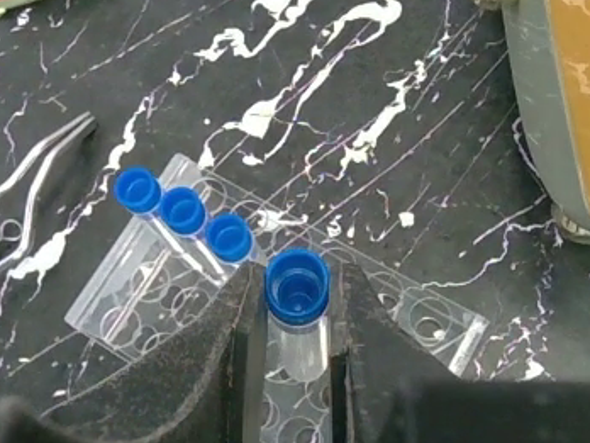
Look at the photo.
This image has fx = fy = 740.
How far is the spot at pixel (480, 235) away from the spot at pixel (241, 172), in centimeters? 10.4 cm
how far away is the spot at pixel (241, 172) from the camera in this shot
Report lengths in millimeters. 317 mm
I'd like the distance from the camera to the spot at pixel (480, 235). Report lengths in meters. 0.291 m
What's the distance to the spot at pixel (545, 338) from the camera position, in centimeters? 27.5 cm
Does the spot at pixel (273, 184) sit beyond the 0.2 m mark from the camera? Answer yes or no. Yes
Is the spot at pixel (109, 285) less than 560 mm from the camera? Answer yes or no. Yes
